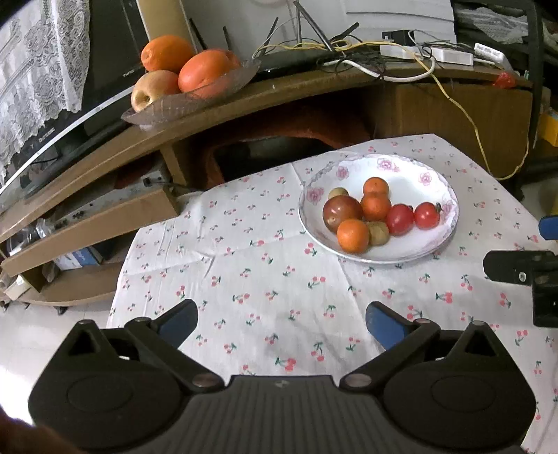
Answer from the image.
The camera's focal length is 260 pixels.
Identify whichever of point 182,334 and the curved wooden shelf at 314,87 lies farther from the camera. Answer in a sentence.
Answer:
Of point 182,334 and the curved wooden shelf at 314,87, the one farther from the camera is the curved wooden shelf at 314,87.
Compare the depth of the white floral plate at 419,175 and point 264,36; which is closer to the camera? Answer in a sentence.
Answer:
Between the white floral plate at 419,175 and point 264,36, the one more in the foreground is the white floral plate at 419,175.
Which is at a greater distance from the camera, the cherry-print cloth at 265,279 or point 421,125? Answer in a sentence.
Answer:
Looking at the cherry-print cloth at 265,279 and point 421,125, the one further back is point 421,125.
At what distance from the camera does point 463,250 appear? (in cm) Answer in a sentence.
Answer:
In this image, the depth of point 463,250 is roughly 22.7 centimeters.
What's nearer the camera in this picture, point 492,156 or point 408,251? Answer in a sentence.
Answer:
Between point 492,156 and point 408,251, the one more in the foreground is point 408,251.
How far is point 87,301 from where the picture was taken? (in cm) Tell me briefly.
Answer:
Point 87,301 appears at a camera distance of 51.6 centimeters.
